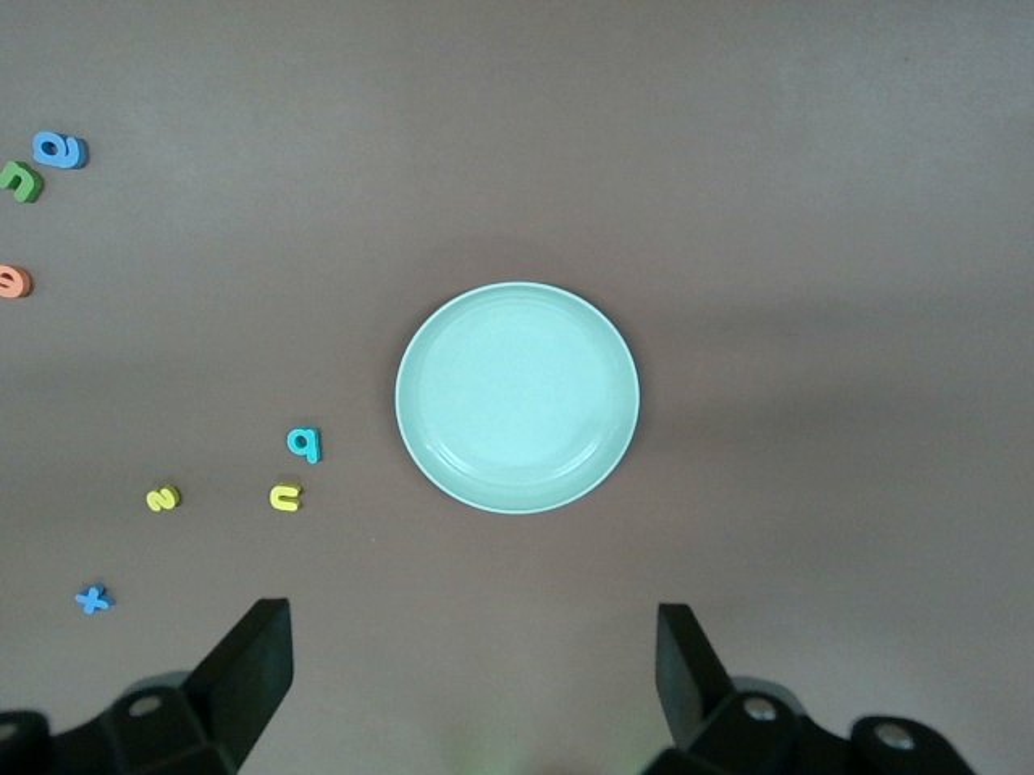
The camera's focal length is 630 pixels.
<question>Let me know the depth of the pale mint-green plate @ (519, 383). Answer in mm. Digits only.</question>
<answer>526</answer>
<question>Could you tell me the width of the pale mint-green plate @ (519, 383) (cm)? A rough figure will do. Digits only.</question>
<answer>20</answer>
